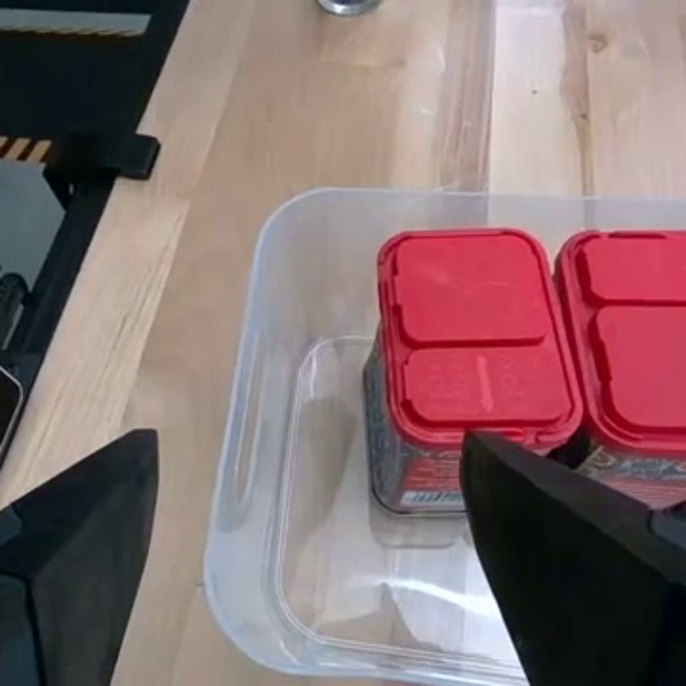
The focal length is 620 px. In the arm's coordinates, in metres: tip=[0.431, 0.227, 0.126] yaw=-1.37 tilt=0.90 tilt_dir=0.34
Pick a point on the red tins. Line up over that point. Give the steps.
Red tins: pixel (471, 363)
Going straight down, the gripper lands at: (345, 578)
Offset right in the picture ≈ 0.038 m
Offset up in the picture ≈ 0.036 m
Picture right, in the arm's axes = (cos(yaw), sin(yaw)) = (cos(-1.37), sin(-1.37)) = (0.199, -0.980)
Picture up, in the arm's axes = (-sin(yaw), cos(yaw)) = (0.980, 0.199)
Move = offset right × picture right + offset up × picture up = 0.038 × (0.199, -0.980) + 0.036 × (0.980, 0.199) = (0.043, -0.030) m
Goal = tip + move = (0.431, 0.227) + (0.043, -0.030) = (0.474, 0.197) m
Distance to move = √(0.043² + (-0.030)²) = 0.052 m
Already lined up (within 0.02 m)? 0.052 ≥ 0.02, so no
